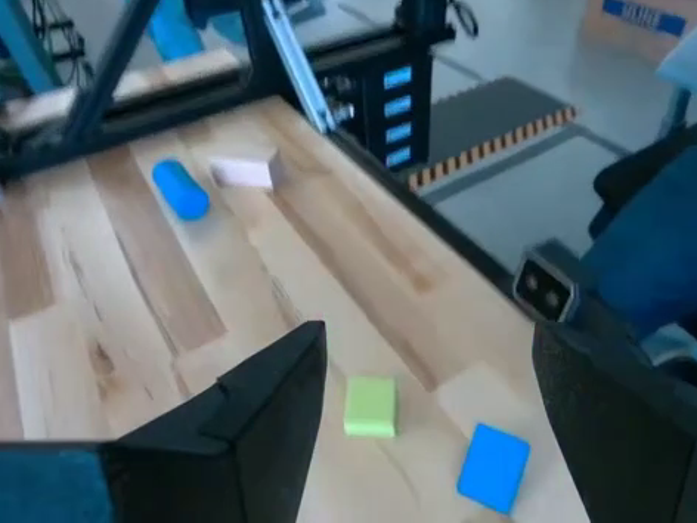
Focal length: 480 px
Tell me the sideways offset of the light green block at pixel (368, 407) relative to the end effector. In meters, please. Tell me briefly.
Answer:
0.025 m left, more or less.
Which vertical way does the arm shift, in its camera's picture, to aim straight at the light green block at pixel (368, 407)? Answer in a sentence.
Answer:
Go down to aim at the light green block at pixel (368, 407).
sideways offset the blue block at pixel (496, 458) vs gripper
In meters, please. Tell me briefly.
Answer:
Something like 0.044 m right.
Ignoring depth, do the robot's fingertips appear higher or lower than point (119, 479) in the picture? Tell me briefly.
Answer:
In the picture, the robot's fingertips appear higher than point (119, 479).
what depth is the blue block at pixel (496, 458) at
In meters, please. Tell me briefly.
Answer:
0.251 m.
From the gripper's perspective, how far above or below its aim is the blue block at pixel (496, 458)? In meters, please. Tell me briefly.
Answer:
Just 0.128 m down.
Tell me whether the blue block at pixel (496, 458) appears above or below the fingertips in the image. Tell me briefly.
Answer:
In the image, the blue block at pixel (496, 458) is below the fingertips.
